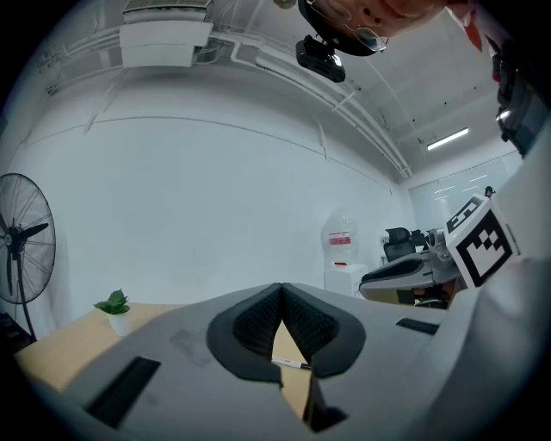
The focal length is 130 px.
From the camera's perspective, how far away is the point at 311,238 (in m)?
1.090

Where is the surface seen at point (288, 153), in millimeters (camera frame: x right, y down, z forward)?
(107, -642, 1181)

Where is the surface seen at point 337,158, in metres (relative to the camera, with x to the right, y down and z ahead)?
(0.809, -0.833, 1.594)

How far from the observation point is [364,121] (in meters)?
1.466

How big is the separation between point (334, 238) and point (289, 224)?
1.332 feet

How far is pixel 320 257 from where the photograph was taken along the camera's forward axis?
3.618 ft

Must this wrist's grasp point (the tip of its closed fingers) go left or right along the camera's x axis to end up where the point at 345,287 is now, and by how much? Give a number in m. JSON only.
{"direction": "right", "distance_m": 0.514}

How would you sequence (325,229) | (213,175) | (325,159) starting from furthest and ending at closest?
(325,159) > (325,229) > (213,175)

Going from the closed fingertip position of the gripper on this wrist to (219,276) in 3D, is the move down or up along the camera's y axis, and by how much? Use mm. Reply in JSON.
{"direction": "down", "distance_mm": 292}

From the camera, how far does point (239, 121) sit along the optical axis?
100.0 cm

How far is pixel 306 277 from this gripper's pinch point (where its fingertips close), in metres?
1.004

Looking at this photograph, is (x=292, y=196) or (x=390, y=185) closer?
(x=292, y=196)

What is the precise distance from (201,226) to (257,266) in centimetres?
44.5

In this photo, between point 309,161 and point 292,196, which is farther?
point 309,161

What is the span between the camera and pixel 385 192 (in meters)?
2.317

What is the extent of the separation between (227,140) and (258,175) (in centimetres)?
38.6

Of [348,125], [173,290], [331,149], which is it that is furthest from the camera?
[348,125]

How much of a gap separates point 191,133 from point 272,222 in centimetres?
93.4

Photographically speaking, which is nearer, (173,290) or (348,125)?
(173,290)

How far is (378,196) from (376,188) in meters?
0.178

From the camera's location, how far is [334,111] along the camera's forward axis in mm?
1368

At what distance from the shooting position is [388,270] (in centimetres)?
15.3

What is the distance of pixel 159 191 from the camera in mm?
629

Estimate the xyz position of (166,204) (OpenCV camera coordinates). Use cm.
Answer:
(-66.9, -9.2, 64.1)

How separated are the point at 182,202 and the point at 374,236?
2.286 meters

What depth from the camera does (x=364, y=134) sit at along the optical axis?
5.446 ft

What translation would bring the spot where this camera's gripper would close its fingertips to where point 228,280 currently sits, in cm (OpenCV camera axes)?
(-31.0, 32.0, 62.0)
